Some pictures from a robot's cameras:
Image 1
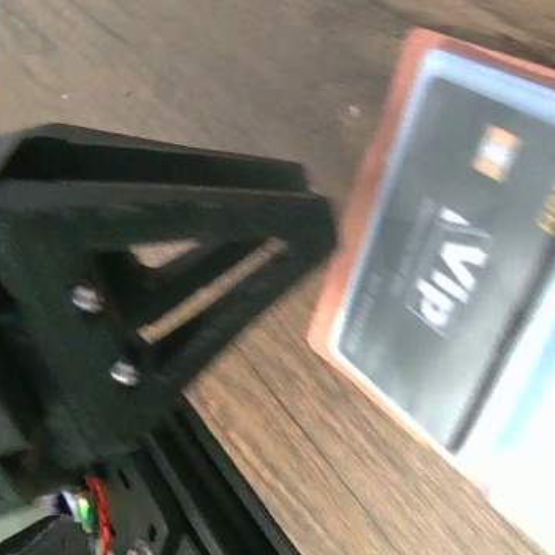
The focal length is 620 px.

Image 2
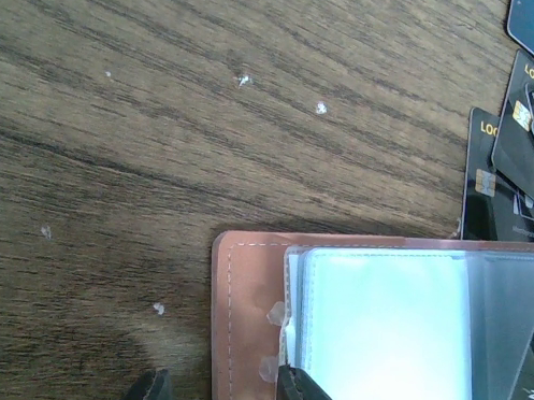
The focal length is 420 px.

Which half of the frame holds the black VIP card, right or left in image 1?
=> right
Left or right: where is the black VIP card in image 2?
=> right
